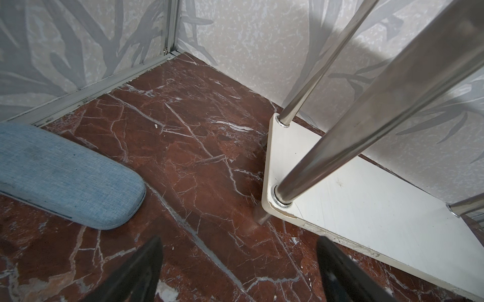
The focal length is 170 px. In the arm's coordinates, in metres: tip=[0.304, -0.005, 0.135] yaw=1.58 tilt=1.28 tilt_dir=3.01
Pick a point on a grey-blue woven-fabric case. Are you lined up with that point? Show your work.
Grey-blue woven-fabric case: pixel (54, 174)
Spot straight below the gripper: (190, 287)
Error right in the picture: about -0.148 m
Error up in the picture: about 0.068 m
Picture right, in the arm's axes = (cos(yaw), sin(yaw)) = (cos(1.58), sin(1.58)) = (-0.009, 1.000)
Picture up, in the arm's axes = (-sin(yaw), cos(yaw)) = (-1.000, -0.009)
Move = error right * picture right + error up * picture up = -0.148 * (-0.009, 1.000) + 0.068 * (-1.000, -0.009) = (-0.067, -0.149) m
Target = tip + move = (0.304, -0.005) + (-0.067, -0.149) = (0.237, -0.154) m
Distance to move = sqrt((-0.067)^2 + (-0.149)^2) = 0.163 m
Lined up (within 0.02 m)? 0.163 >= 0.02, so no
